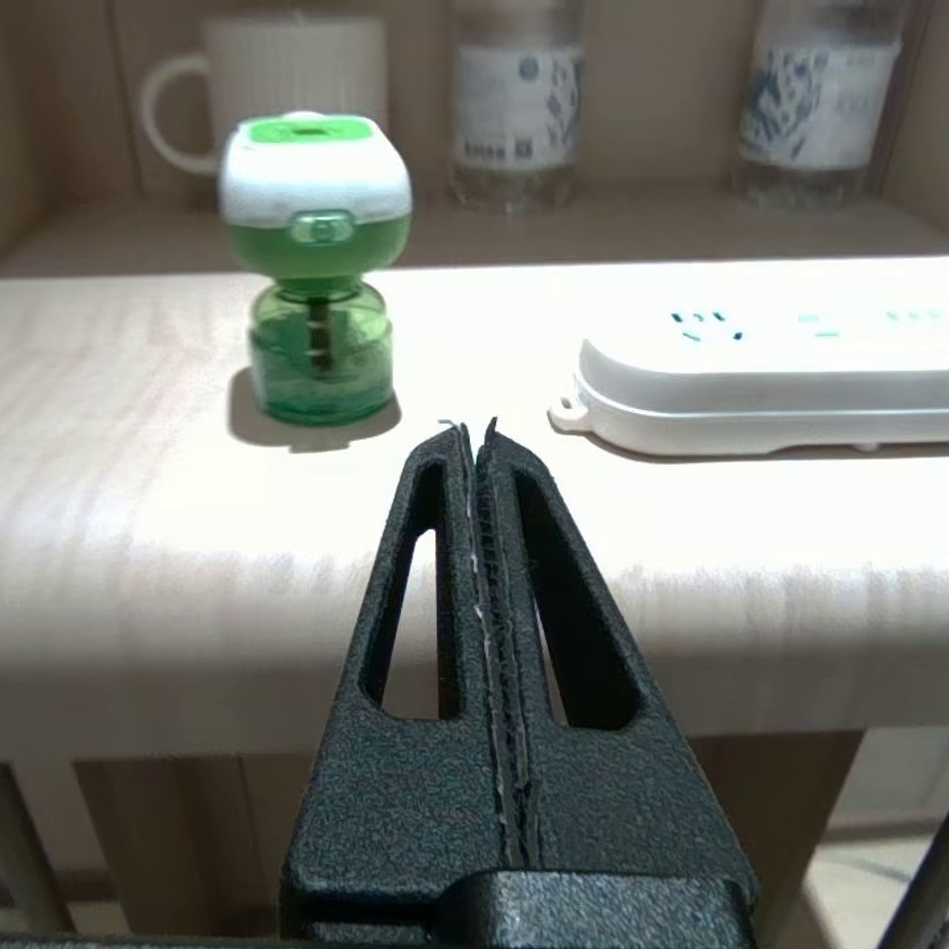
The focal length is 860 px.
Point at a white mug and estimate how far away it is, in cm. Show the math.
Location: (281, 64)
Edges: (141, 116), (386, 49)
Span in the image = √((386 − 141)² + (116 − 49)²) = 254 px
Real span ≈ 12.8 cm
Depth = focal length × real span / span in the image = 860 × 12.8 / 254 = 43.3 cm
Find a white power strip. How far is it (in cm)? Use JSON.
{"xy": [857, 352], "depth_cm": 23.7}
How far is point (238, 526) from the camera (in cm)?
23.4
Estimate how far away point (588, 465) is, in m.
0.247
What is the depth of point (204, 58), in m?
0.419
